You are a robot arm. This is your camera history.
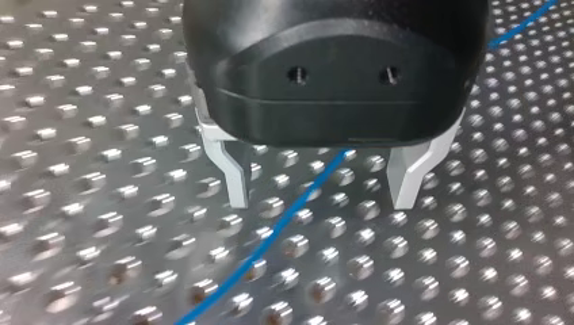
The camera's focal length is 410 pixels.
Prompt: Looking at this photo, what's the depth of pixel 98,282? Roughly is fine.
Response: I'd estimate 0.14 m.

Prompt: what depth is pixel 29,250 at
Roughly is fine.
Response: 0.14 m, roughly.

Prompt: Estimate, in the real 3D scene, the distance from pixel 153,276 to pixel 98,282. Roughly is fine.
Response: I'd say 0.02 m.

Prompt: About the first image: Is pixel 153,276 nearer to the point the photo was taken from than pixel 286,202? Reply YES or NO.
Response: YES.

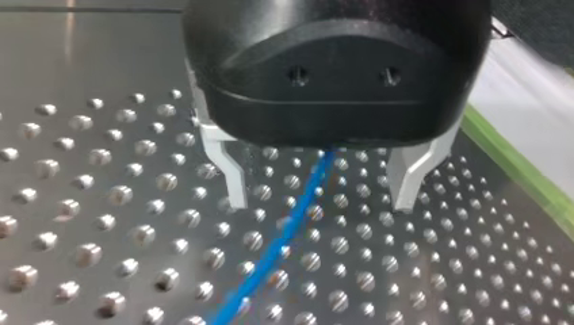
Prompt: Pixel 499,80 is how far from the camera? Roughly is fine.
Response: Estimated at 0.45 m.

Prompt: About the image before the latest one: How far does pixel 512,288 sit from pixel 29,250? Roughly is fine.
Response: Somewhere around 0.19 m.

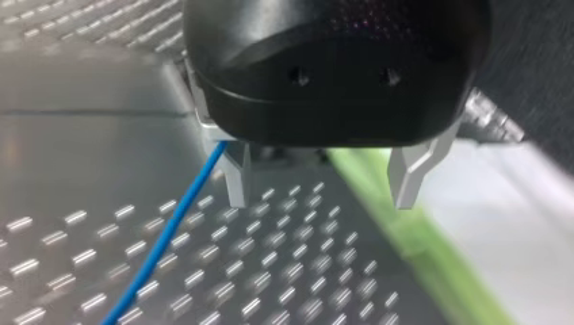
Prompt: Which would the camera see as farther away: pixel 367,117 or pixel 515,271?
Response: That's pixel 515,271.

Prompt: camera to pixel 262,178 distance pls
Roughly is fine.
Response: Pixel 262,178 sits about 0.24 m away.

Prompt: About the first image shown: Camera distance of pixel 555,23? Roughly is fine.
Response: Approximately 0.34 m.

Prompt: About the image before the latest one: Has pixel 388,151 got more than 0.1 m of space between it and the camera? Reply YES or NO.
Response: YES.

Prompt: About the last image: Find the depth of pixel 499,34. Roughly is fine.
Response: The camera is 0.54 m from pixel 499,34.

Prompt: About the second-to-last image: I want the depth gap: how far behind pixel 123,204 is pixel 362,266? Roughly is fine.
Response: By about 0.03 m.

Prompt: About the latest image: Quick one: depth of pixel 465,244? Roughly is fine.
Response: 0.29 m from the camera.

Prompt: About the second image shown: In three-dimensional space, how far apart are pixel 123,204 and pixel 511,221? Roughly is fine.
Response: Best guess: 0.24 m.

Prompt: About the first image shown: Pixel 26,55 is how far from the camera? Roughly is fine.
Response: I'd say 0.19 m.

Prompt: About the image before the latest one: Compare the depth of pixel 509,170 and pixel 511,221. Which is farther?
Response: I think pixel 509,170.

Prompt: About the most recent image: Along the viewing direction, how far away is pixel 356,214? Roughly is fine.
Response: I'd estimate 0.26 m.

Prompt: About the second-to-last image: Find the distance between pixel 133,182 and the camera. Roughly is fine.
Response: Maybe 0.17 m.

